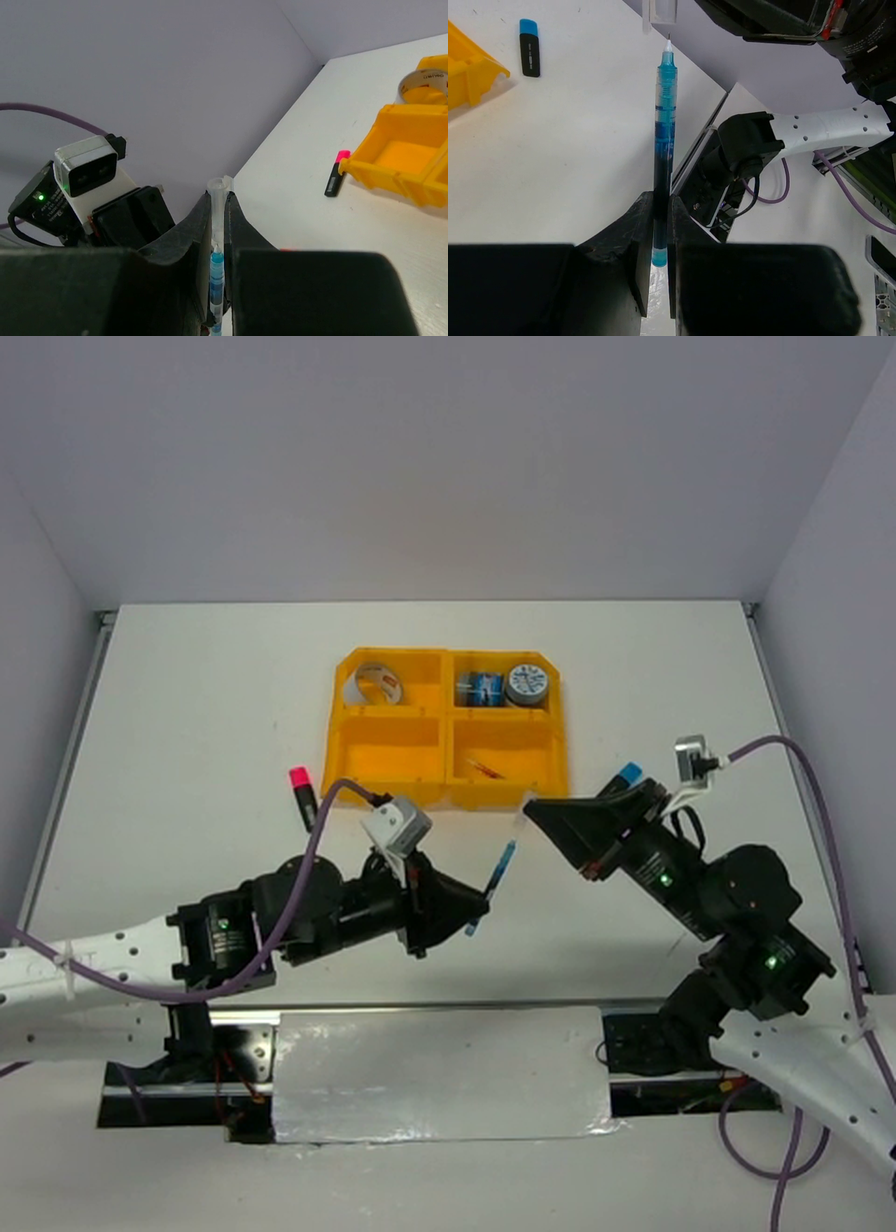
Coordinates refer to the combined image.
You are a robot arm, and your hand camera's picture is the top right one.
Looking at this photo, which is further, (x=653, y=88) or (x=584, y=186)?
(x=653, y=88)

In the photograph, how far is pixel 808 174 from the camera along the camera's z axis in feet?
2.17

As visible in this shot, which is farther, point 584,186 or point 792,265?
point 584,186

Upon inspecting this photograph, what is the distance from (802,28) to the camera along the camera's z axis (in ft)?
0.44

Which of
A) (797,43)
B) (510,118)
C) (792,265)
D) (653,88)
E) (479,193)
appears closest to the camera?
(792,265)

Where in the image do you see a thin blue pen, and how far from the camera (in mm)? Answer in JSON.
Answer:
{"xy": [664, 133], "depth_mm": 125}

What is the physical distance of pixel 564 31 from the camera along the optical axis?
487mm

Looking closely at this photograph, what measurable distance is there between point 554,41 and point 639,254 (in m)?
0.50

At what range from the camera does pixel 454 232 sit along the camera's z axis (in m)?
0.29

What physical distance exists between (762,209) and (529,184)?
0.41m

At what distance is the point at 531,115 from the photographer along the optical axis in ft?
1.28

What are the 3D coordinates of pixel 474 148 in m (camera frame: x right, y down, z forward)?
(-0.245, -0.028, 0.336)

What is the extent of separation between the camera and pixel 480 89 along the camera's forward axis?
0.35 meters

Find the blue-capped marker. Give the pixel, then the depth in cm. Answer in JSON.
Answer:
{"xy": [530, 47], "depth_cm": 42.1}

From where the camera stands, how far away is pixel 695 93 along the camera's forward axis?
0.59 meters

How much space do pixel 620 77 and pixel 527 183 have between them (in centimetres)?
25.9

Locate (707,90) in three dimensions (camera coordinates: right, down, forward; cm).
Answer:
(7.9, -17.8, 61.3)

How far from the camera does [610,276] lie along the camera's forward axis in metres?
0.05

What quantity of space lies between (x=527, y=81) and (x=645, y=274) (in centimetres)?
42.0
